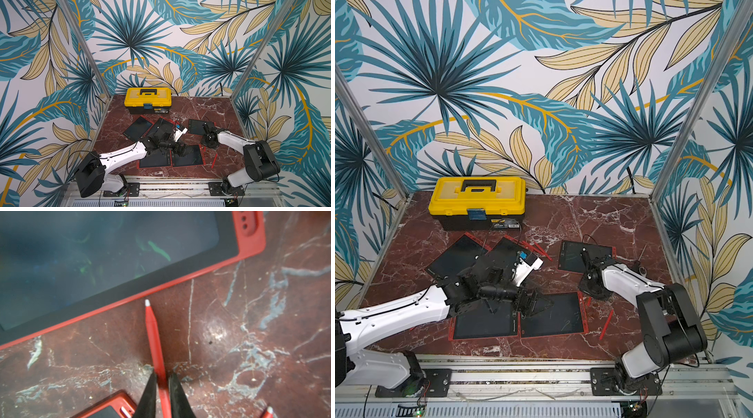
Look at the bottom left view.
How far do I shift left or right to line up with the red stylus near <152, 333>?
Left: 0.008 m
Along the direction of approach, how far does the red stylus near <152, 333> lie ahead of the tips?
0.007 m
